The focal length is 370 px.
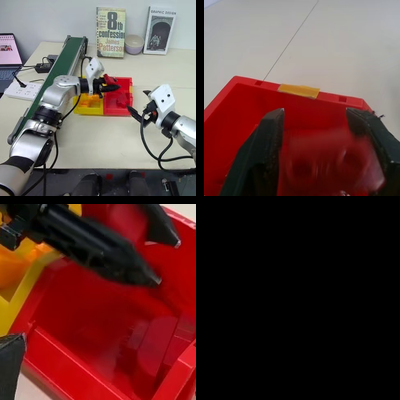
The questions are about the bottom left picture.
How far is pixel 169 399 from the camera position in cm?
19.8

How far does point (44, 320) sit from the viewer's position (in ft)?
0.828

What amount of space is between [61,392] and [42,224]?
0.337ft

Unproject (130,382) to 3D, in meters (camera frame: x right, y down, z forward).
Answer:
(0.024, 0.060, 0.268)

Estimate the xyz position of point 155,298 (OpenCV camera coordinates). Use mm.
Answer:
(53, -3, 337)

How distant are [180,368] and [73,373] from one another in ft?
0.222

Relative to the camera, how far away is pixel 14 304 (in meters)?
0.251

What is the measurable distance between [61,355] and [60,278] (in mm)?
50

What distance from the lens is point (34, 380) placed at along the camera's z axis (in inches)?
10.45

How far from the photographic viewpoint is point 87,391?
22.2 cm

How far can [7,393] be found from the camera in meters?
0.089

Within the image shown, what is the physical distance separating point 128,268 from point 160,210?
57mm

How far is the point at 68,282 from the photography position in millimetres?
252

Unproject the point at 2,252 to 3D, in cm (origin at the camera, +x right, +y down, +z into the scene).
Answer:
(-8.4, -4.3, 32.8)

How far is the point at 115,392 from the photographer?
21.5 cm

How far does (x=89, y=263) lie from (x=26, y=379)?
4.38 inches

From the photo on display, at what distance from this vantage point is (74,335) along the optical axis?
0.293 m
